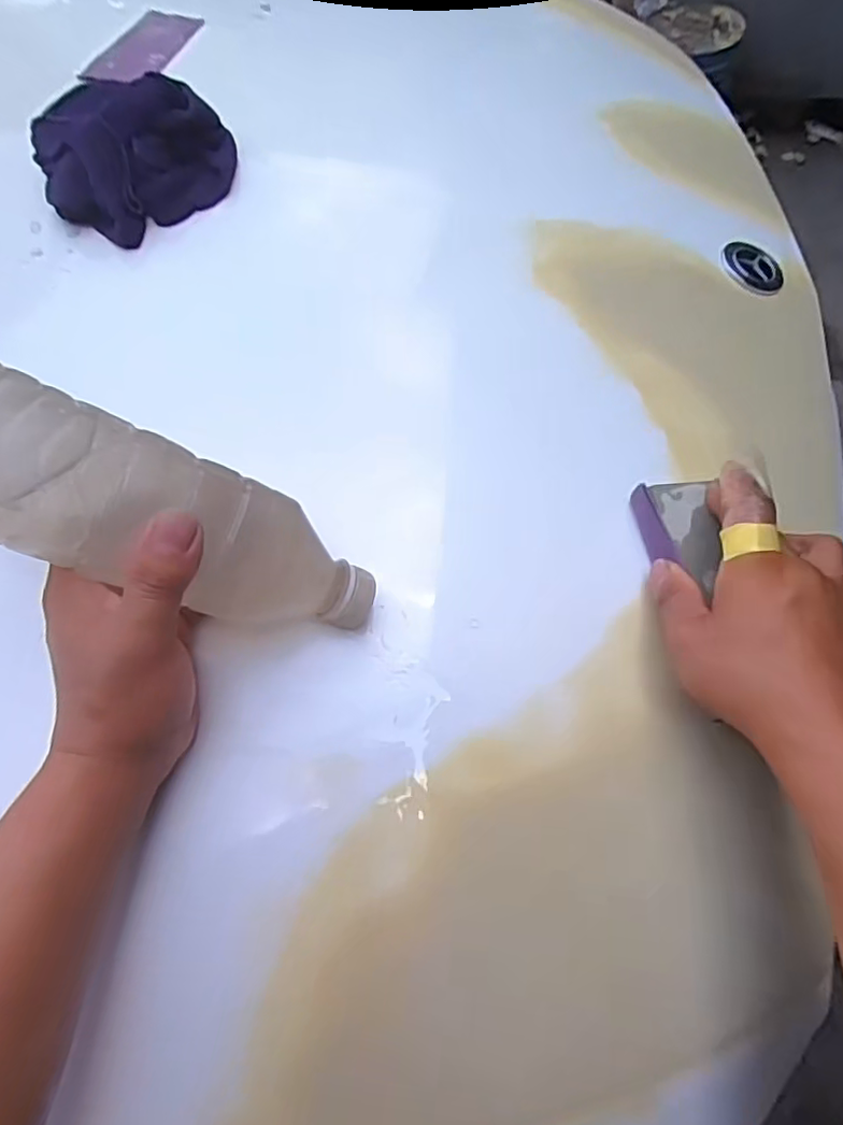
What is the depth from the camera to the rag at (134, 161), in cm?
44.8
